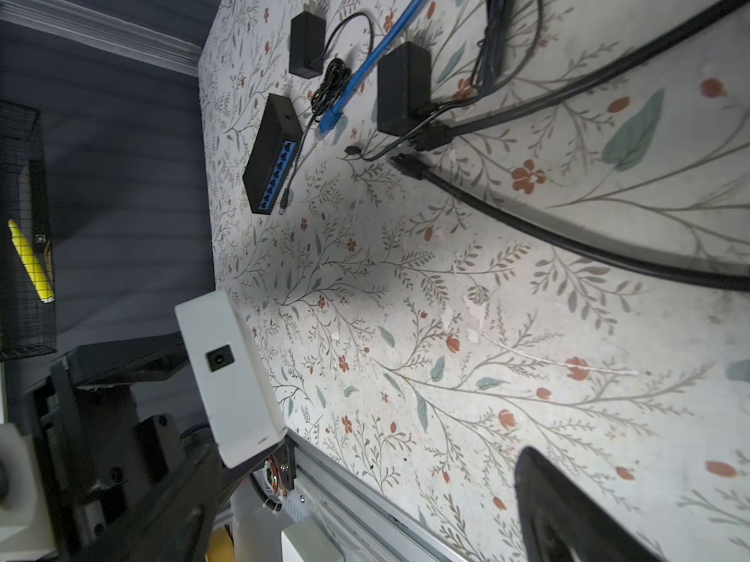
viewer distance to the small black square port seen at 219,357 (cm): 14
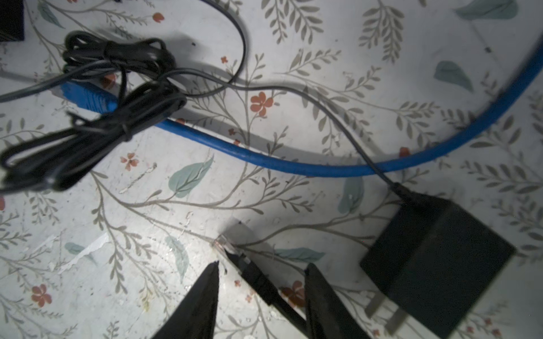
viewer distance to the small black adapter seen at 432,263 (cm): 8
